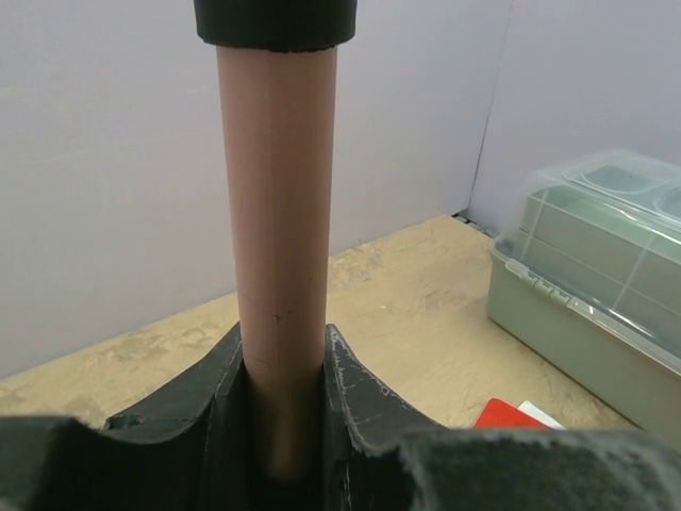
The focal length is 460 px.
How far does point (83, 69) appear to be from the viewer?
0.419 metres

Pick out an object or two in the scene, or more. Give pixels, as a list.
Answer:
- clear lidded box (631, 276)

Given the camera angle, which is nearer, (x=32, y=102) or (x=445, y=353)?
(x=32, y=102)

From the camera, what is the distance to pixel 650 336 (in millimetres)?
455

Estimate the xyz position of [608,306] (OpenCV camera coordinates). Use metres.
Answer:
(0.272, 0.052, 0.483)

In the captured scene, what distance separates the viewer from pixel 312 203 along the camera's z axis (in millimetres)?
81

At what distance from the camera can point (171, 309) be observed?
60.2 cm

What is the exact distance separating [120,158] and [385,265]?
0.418 m

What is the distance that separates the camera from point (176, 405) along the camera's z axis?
8.1 cm

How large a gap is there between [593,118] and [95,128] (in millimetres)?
671

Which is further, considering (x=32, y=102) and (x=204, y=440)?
(x=32, y=102)

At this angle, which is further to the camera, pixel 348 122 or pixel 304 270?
pixel 348 122

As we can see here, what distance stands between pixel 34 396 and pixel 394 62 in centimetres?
61.4

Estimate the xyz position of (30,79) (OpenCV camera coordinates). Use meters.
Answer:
(-0.281, -0.160, 0.396)

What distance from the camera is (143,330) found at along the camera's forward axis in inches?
22.75

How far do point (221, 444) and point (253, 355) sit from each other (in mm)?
19

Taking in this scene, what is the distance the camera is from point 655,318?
1.475 ft

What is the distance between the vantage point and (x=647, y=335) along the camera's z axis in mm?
456
